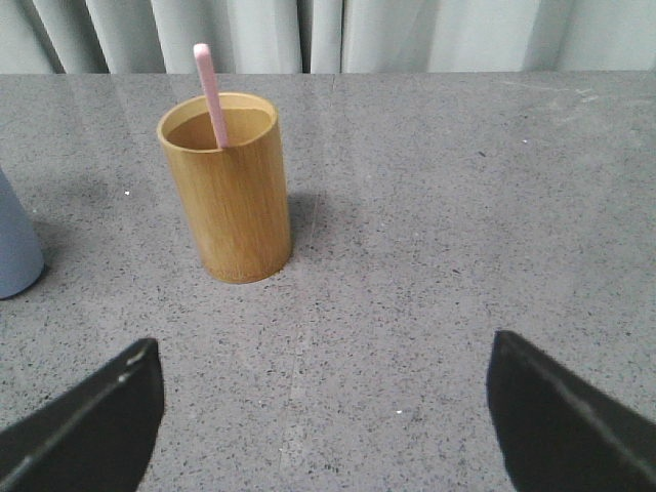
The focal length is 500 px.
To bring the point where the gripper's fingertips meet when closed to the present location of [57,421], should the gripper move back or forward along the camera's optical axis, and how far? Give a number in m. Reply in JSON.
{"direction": "back", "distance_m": 0.038}

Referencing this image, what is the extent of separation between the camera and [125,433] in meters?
0.092

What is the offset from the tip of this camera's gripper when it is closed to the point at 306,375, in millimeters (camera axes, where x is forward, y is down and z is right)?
(231, 66, -15)

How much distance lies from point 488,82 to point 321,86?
0.212 metres

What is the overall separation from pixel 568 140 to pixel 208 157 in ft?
1.322

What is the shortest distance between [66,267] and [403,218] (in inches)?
11.70

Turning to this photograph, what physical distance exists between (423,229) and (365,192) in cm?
7.4

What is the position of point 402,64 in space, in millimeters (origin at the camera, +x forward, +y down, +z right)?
(696, -234, 107)

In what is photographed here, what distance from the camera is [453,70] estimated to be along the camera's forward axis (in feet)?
2.301

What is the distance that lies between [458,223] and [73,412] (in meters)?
0.408

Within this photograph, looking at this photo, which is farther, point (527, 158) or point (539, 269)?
point (527, 158)

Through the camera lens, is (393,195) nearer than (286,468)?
No

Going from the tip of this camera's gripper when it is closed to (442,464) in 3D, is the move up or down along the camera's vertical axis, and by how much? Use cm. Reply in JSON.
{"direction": "down", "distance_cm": 10.4}

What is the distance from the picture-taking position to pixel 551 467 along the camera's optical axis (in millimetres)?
87

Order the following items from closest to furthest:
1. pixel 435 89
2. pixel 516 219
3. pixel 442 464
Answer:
1. pixel 442 464
2. pixel 516 219
3. pixel 435 89

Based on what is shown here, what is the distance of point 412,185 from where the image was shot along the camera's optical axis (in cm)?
49.8

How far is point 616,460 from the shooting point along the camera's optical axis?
68 millimetres

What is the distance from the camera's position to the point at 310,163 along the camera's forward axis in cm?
53.3

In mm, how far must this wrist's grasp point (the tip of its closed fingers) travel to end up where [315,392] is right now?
234

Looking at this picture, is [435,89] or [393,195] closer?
[393,195]

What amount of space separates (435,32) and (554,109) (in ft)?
0.635

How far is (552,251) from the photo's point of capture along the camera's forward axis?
0.425m

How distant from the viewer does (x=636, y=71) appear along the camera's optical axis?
64.9 cm

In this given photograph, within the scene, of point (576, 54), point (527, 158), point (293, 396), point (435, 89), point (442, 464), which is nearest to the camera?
point (442, 464)

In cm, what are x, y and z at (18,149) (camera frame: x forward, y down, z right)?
(57.3, -9.6, -34.4)

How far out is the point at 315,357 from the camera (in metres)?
0.358

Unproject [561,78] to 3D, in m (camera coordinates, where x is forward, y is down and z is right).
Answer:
(0.644, -0.197, 0.299)
